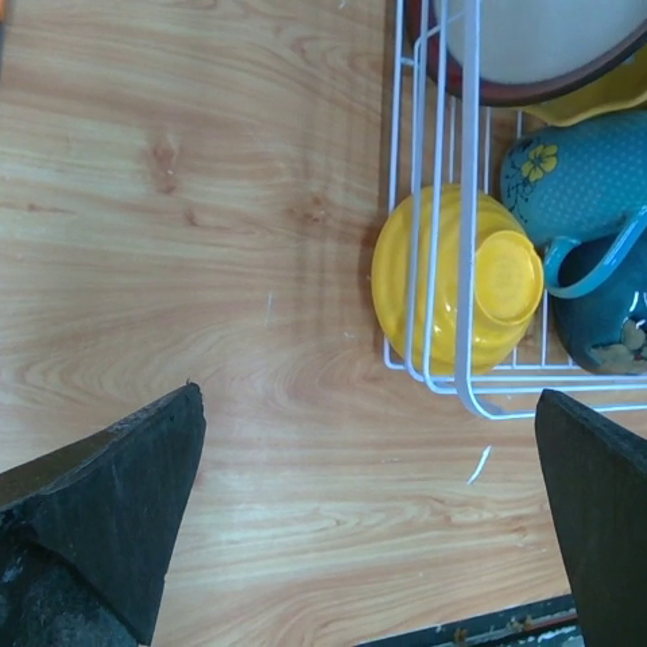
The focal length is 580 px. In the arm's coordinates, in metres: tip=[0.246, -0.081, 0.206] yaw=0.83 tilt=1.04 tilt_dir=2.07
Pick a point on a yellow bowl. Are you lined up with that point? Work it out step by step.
Yellow bowl: pixel (508, 266)
Where the gripper would land if lowered vertically: (192, 377)
Gap right in the picture ~ 0.161 m
Gap up in the picture ~ 0.067 m
Picture right, in the arm's axes = (cos(yaw), sin(yaw)) = (cos(0.83), sin(0.83)) = (0.675, 0.738)
Picture up, in the arm's axes = (-sin(yaw), cos(yaw)) = (-0.738, 0.675)
Move = gap right * picture right + gap up * picture up = 0.161 * (0.675, 0.738) + 0.067 * (-0.738, 0.675) = (0.059, 0.164) m
Goal = tip + move = (0.246, -0.081) + (0.059, 0.164) = (0.305, 0.083) m
Length of the move = sqrt(0.059**2 + 0.164**2) = 0.174 m
Lined up (within 0.02 m)? 0.174 >= 0.02, so no
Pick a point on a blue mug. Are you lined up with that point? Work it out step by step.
Blue mug: pixel (600, 174)
Where the gripper would land if lowered vertically: (192, 377)
Gap right in the picture ~ 0.206 m
Gap up in the picture ~ 0.122 m
Picture right, in the arm's axes = (cos(yaw), sin(yaw)) = (cos(0.83), sin(0.83)) = (0.675, 0.738)
Picture up, in the arm's axes = (-sin(yaw), cos(yaw)) = (-0.738, 0.675)
Move = gap right * picture right + gap up * picture up = 0.206 * (0.675, 0.738) + 0.122 * (-0.738, 0.675) = (0.049, 0.234) m
Goal = tip + move = (0.246, -0.081) + (0.049, 0.234) = (0.295, 0.153) m
Length of the move = sqrt(0.049**2 + 0.234**2) = 0.239 m
Lined up (within 0.02 m)? 0.239 >= 0.02, so no
